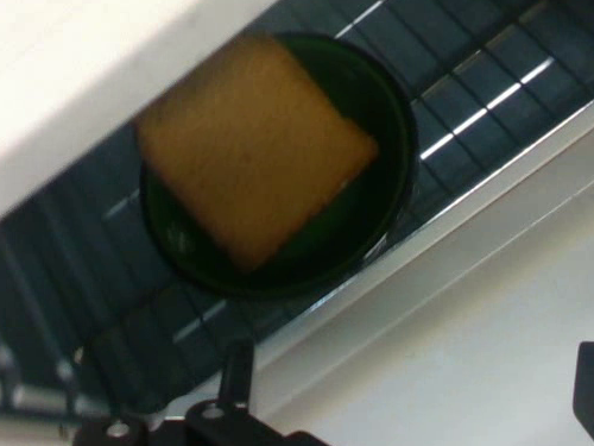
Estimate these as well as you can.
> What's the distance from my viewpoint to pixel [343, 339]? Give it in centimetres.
approximately 42.5 cm
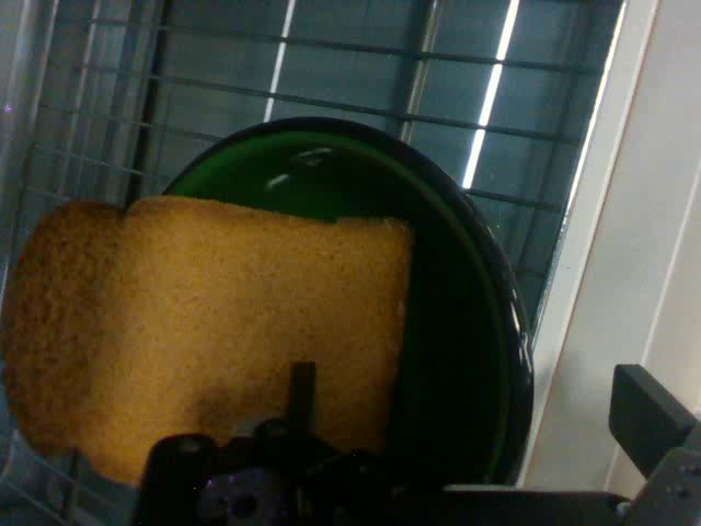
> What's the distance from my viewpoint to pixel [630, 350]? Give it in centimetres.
approximately 23.9 cm
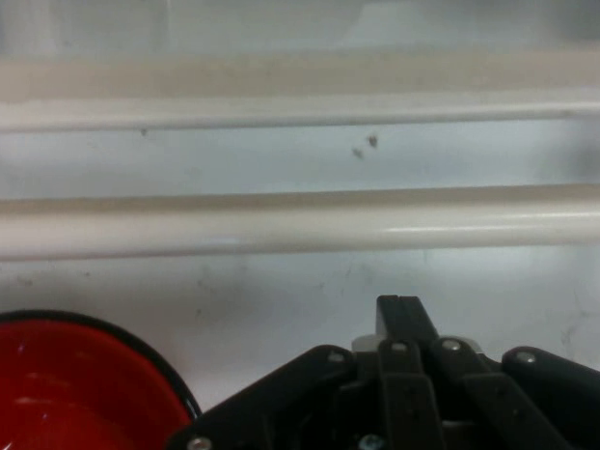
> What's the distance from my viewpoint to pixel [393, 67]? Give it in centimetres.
approximately 17.3 cm
